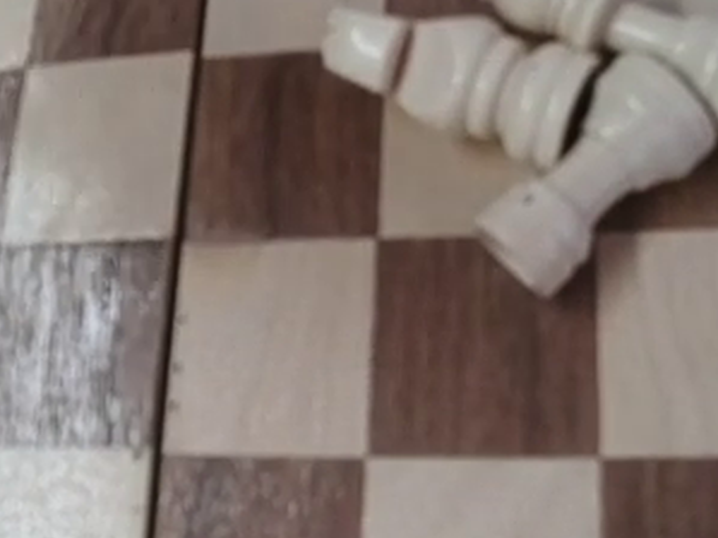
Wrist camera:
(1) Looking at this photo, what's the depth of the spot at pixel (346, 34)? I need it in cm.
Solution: 16.4 centimeters
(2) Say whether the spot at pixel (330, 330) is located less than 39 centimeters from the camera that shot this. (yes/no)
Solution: yes
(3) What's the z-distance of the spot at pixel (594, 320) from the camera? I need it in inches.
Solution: 6.3 inches
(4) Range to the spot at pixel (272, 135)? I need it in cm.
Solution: 17.7 centimeters
